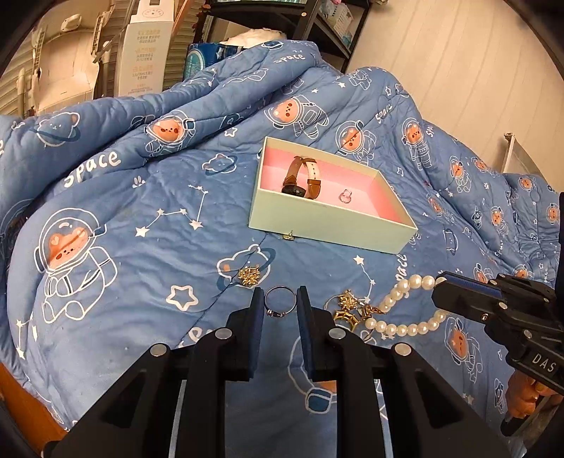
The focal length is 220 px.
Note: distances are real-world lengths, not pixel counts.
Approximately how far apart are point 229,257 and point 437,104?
58.06 inches

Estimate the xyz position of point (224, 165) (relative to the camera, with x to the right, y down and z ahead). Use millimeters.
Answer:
(-81, -101, 285)

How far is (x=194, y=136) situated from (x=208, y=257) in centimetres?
20.0

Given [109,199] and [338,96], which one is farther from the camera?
[338,96]

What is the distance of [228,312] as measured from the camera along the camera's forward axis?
0.148 m

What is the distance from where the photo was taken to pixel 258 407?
102 millimetres

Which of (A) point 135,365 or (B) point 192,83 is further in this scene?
(B) point 192,83

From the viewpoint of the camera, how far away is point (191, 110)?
0.252 meters

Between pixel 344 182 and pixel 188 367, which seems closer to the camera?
pixel 188 367

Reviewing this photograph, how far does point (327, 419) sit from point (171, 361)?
0.111m

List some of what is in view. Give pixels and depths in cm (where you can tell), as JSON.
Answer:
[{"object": "blue space-print quilt", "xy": [105, 218], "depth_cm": 15.0}, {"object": "pale green box", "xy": [327, 225], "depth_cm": 22.3}, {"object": "brown-strapped watch", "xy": [300, 175]}, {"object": "silver ring", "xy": [280, 302]}, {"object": "small ring", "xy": [345, 196]}]

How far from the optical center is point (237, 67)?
0.338 metres

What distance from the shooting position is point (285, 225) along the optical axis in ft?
0.726

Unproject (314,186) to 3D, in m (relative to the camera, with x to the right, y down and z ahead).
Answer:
(0.039, -0.058, 0.243)

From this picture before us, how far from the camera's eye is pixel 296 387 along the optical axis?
0.392ft

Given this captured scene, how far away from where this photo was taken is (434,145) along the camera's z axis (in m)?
0.446

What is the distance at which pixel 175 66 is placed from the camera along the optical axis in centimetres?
48.8

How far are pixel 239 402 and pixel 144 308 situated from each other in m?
0.088
